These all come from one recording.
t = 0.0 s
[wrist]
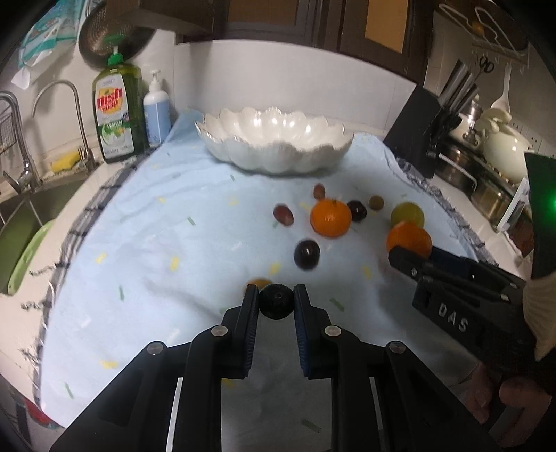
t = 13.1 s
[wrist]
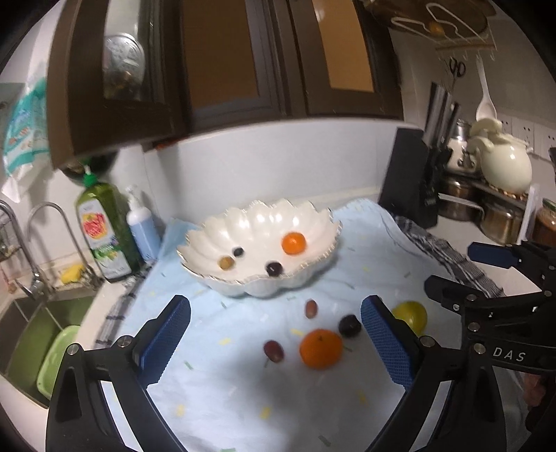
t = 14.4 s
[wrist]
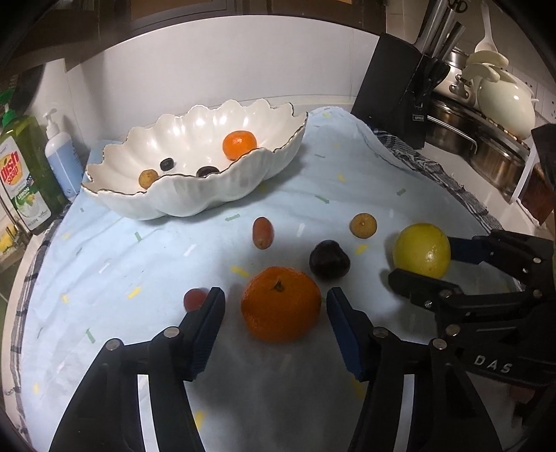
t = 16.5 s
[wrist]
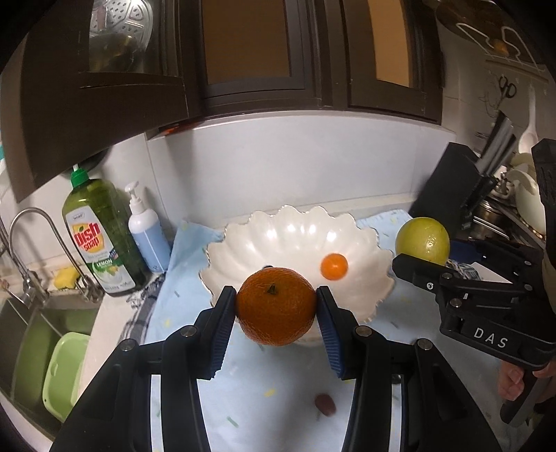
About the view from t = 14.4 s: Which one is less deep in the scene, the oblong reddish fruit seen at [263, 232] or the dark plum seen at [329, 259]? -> The dark plum.
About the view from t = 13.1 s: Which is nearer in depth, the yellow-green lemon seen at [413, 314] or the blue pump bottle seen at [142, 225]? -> The yellow-green lemon.
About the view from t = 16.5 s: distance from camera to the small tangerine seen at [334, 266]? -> 32.5 cm.
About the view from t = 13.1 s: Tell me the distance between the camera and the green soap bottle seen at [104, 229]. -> 34.0 cm.
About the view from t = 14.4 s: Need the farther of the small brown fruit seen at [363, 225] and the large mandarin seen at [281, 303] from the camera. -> The small brown fruit.
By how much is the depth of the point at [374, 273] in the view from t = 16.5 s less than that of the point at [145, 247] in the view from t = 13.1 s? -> 12.1 cm.
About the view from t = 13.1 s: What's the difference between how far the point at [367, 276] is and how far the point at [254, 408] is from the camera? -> 15.6 cm.
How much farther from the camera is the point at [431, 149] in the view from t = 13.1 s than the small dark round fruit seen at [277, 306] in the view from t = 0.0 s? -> 20.6 cm.
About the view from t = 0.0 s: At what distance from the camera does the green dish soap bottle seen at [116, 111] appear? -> 28.5 cm.
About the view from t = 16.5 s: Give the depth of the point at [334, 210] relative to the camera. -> 45.7 cm.
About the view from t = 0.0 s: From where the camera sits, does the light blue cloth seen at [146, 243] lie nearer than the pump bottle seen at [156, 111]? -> Yes.
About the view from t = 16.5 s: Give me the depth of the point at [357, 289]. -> 30.8 cm.
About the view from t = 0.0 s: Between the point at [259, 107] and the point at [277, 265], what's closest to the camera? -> The point at [277, 265].
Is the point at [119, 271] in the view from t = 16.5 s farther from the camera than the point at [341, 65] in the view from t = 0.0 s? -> No.
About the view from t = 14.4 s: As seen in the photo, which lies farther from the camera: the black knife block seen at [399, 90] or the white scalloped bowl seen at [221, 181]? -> The black knife block.
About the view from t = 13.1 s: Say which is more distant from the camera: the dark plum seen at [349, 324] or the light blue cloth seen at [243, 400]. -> The dark plum.
